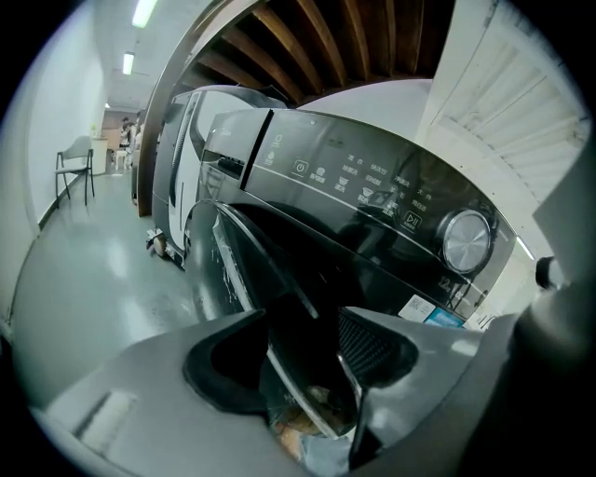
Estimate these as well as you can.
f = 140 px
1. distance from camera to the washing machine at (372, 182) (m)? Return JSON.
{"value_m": 0.123}
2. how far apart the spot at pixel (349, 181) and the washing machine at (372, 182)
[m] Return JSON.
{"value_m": 0.023}
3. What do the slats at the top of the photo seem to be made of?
They seem to be made of brown wood.
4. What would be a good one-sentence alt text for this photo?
A fisheye view from a gripper in front of a dark front-loading appliance with a control panel and a silver dial, with a hallway behind it.
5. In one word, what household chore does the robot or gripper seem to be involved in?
Laundry
